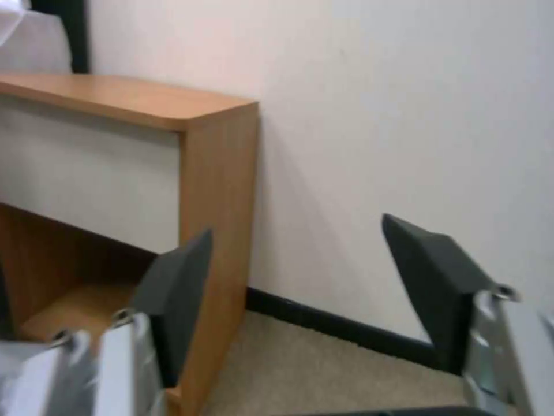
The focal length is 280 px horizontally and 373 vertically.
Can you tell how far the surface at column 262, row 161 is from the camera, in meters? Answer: 0.697 m.
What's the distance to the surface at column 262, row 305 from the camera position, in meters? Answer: 0.789 m.
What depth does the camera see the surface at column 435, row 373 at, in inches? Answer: 27.5 in.
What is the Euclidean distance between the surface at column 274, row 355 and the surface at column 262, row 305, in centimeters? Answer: 12.2 cm.
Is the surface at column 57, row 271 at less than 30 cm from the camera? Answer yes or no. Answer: No.
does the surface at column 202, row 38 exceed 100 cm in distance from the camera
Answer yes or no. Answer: No.
